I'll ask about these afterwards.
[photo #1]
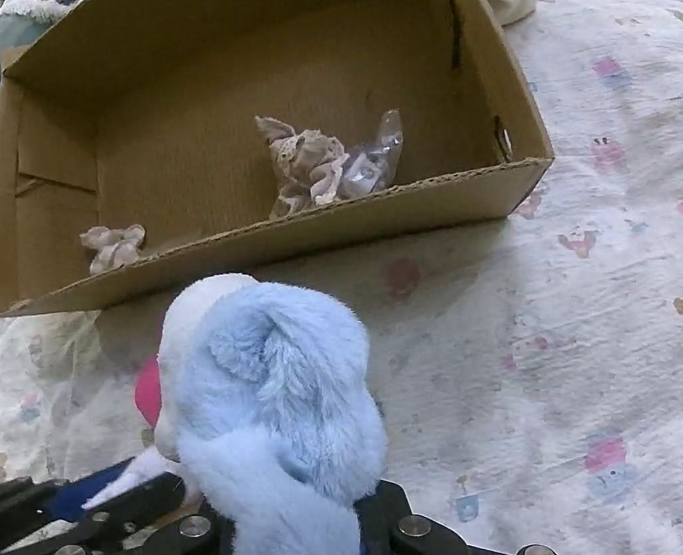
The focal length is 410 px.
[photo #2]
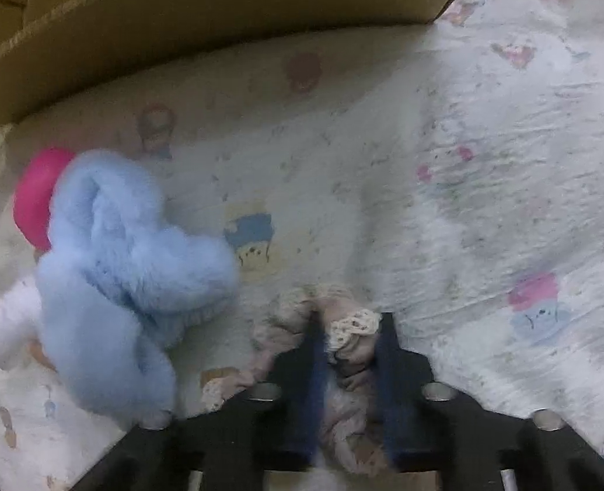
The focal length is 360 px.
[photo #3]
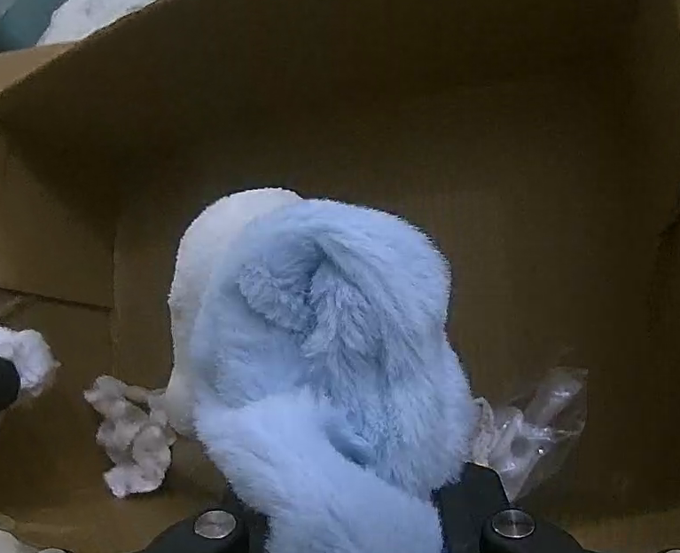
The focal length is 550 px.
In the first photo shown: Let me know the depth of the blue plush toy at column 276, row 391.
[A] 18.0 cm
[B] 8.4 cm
B
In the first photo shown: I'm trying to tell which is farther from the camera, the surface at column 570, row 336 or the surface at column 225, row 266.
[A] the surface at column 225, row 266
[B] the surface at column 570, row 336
A
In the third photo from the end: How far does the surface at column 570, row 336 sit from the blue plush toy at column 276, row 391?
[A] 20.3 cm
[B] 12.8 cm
B
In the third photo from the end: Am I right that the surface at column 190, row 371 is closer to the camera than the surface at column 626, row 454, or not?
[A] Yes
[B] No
A
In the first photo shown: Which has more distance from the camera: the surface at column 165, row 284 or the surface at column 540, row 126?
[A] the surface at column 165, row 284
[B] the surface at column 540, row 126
A
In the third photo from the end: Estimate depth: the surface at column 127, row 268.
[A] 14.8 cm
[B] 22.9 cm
A
